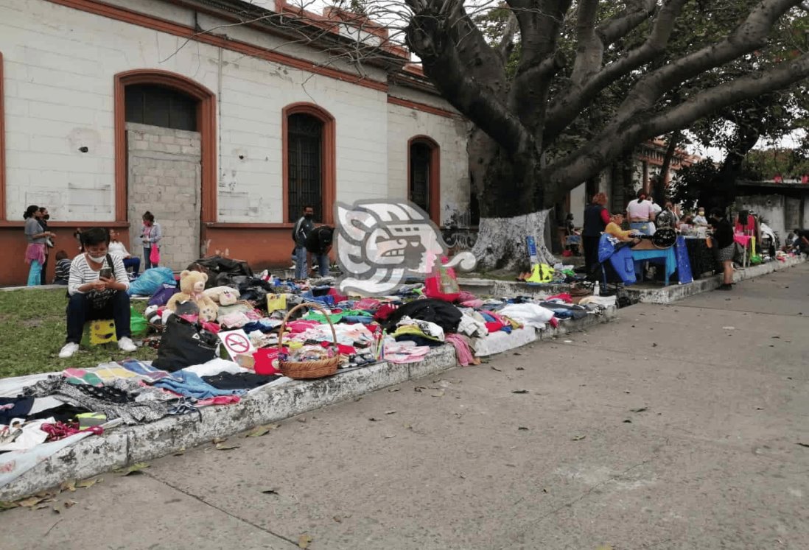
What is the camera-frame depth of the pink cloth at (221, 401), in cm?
432.0
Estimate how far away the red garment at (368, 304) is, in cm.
869.9
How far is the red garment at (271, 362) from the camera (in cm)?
524.6
